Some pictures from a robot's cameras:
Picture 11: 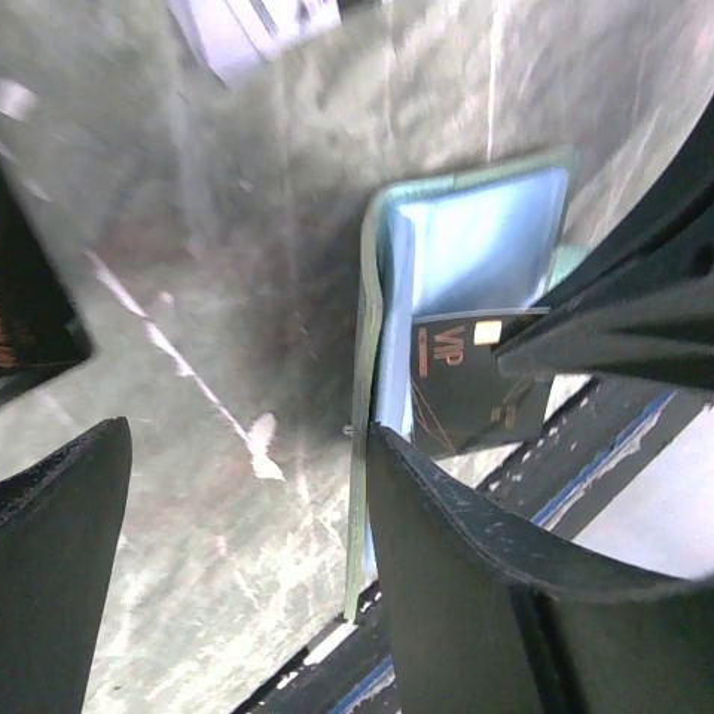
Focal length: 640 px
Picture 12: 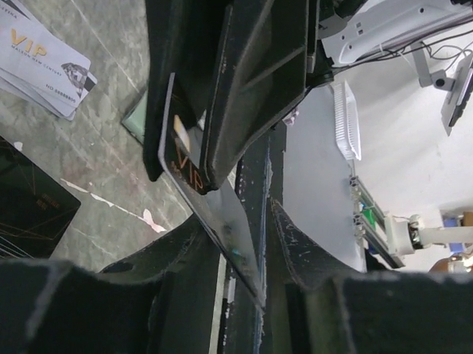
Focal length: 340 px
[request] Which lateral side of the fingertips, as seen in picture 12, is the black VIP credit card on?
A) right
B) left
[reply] B
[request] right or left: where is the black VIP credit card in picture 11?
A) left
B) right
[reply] B
